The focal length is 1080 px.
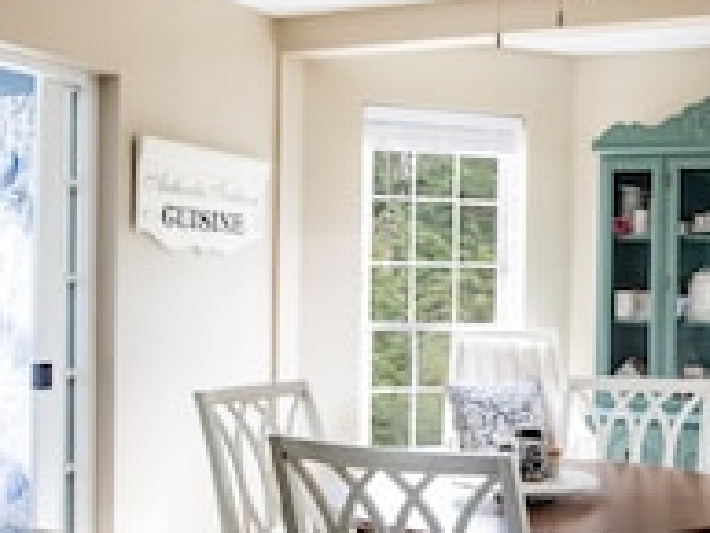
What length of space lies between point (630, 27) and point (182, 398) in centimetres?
224

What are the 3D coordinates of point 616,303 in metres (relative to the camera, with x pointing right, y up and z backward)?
(1.26, -0.18, -5.05)

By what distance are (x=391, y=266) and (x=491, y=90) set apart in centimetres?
98

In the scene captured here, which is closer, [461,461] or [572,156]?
[461,461]

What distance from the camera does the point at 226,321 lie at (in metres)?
4.59

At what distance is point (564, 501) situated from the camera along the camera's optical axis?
2.50 metres

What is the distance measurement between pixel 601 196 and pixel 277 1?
1.69 meters

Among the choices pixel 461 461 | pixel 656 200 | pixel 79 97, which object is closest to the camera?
pixel 461 461

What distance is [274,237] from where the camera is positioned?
4.83 metres

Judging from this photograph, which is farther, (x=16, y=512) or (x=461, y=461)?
(x=16, y=512)

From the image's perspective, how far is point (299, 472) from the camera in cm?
213

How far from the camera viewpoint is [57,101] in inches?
162

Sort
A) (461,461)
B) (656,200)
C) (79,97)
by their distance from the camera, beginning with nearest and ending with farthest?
(461,461), (79,97), (656,200)

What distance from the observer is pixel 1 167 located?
5692mm

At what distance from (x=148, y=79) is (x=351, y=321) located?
55.6 inches

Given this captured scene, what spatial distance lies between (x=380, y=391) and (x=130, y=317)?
1340 millimetres

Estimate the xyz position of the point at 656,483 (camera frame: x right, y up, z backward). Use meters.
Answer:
(0.79, -0.57, -2.73)

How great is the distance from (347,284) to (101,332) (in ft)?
4.10

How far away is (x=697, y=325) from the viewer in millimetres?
4878

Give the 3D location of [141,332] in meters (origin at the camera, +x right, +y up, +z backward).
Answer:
(-0.76, -0.25, -4.21)

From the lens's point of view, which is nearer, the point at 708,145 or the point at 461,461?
the point at 461,461

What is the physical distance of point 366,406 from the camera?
504 cm

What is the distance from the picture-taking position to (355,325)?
500 centimetres
